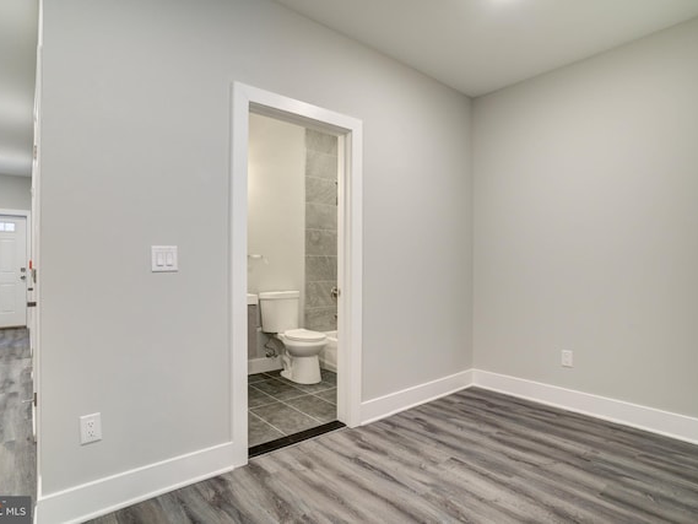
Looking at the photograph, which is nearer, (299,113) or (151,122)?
(151,122)

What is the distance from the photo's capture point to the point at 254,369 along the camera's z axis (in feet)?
13.3

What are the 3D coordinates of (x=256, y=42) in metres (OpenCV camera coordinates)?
(-0.52, -1.24, 2.25)

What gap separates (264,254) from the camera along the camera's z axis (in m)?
4.25

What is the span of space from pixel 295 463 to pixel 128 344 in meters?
1.10

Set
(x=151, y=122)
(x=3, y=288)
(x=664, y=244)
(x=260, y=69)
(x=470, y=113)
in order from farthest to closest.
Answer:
(x=3, y=288) > (x=470, y=113) > (x=664, y=244) > (x=260, y=69) > (x=151, y=122)

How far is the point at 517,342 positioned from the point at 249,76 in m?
2.88

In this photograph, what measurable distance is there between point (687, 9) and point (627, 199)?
1145 millimetres

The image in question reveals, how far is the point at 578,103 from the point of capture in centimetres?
306

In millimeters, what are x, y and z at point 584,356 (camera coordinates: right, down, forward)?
(1752, 704, 3029)

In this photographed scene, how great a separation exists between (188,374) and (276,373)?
2154mm

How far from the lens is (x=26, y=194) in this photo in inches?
272

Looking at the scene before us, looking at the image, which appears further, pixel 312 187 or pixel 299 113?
pixel 312 187

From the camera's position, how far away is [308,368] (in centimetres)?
369

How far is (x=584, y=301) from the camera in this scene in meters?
3.04

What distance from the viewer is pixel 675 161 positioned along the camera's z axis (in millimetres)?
2638

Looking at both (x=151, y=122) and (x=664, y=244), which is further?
(x=664, y=244)

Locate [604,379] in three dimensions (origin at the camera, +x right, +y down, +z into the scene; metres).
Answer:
(1.83, 0.85, 2.93)

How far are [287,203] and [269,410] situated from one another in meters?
2.23

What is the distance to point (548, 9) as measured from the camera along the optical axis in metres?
2.41

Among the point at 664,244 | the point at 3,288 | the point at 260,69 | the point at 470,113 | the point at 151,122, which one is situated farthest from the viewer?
the point at 3,288

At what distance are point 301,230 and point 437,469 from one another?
2.79m

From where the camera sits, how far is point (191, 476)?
1993mm
